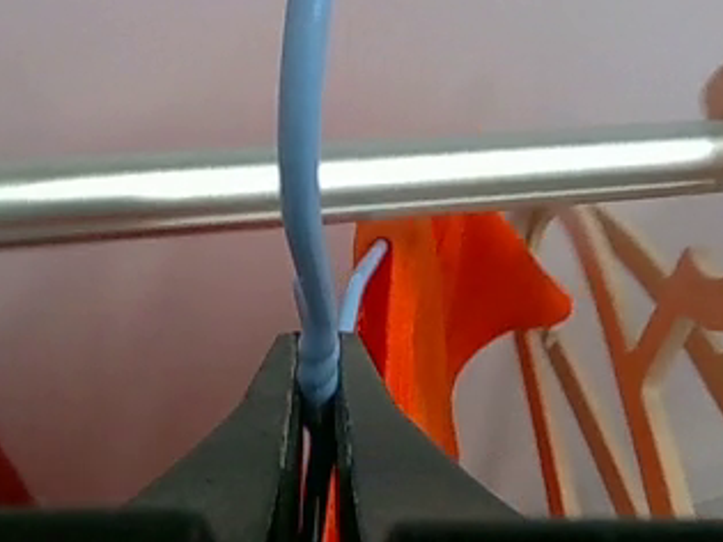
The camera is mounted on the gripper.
Give the 3D distance separating point (104,88) and point (216,357).
Options: 0.184 m | 0.279 m
Answer: 0.184 m
What distance is there between point (193,481) and point (549,173)?
Options: 0.090 m | 0.154 m
Answer: 0.154 m
does point (134,306) sit closer to the lens than point (558,198) does
Options: Yes | No
Answer: No
distance from camera to point (21,405)?
Options: 0.493 m | 0.934 m
Answer: 0.493 m
From the camera, how far is point (193,481)?
Options: 0.042 m | 0.086 m
Answer: 0.086 m
Which is further off, point (549,173) or point (216,357)?
Options: point (216,357) | point (549,173)
Answer: point (216,357)
what is distance of point (104,88) to the camera
Options: 0.273 m | 0.401 m
Answer: 0.401 m
